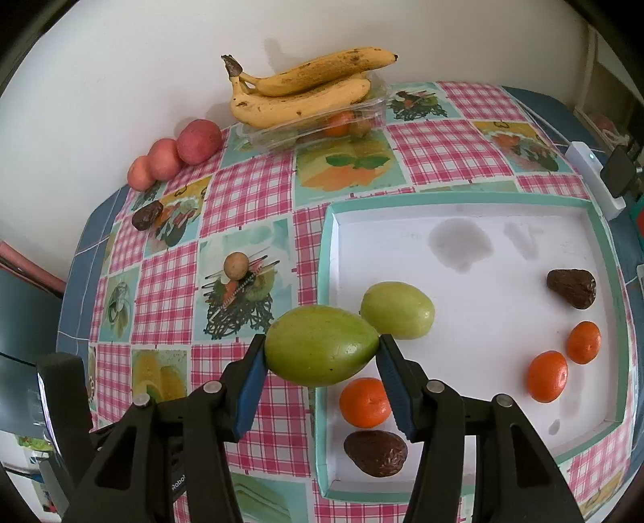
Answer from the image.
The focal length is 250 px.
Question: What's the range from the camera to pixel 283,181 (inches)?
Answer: 10.4 inches

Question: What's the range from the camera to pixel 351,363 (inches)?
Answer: 3.9 inches

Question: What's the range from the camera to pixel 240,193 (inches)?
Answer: 10.9 inches

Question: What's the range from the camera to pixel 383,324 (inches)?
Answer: 6.0 inches

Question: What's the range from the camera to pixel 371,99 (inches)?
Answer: 9.0 inches

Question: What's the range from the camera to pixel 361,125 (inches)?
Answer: 9.8 inches

